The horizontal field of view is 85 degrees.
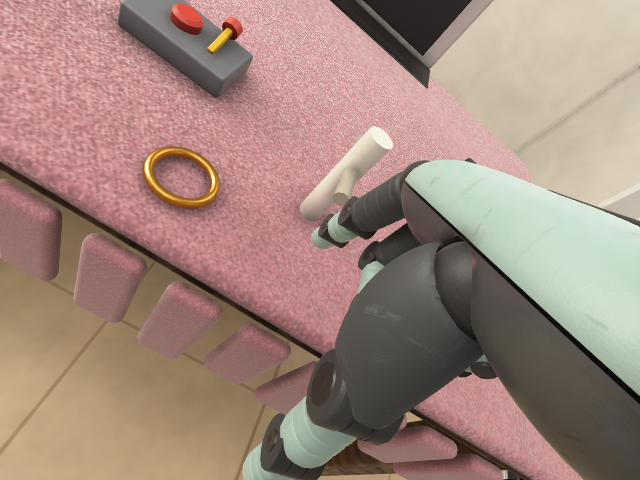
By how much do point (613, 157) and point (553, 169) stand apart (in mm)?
439

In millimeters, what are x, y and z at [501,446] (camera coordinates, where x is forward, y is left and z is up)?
(407, -211, -240)

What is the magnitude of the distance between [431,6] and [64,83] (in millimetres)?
852

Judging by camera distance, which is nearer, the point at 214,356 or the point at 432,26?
the point at 214,356

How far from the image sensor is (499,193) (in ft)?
0.255

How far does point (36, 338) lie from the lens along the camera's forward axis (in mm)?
828

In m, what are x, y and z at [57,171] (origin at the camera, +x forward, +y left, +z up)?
(0.280, 0.210, 0.055)

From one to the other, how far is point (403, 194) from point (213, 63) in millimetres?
384

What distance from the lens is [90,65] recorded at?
13.71 inches

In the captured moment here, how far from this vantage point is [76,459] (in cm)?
76.5

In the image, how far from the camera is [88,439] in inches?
31.15

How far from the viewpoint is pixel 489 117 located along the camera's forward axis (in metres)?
3.199

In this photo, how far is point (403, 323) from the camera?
0.249ft

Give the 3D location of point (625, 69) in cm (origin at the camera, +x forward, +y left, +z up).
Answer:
(269.6, -234.9, 131.1)

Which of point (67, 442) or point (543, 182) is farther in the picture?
point (543, 182)

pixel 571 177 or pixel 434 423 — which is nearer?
pixel 434 423

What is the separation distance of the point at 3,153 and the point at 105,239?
94 mm

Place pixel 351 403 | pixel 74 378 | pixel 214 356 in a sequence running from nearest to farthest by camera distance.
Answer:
pixel 351 403 → pixel 214 356 → pixel 74 378

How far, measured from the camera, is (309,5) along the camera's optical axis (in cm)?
73.2

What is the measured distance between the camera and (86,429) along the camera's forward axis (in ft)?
2.617

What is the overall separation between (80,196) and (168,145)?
0.100 meters

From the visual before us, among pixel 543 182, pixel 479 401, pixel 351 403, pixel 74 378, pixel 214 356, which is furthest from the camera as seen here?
pixel 543 182

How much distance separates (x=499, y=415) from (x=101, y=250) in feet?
1.552
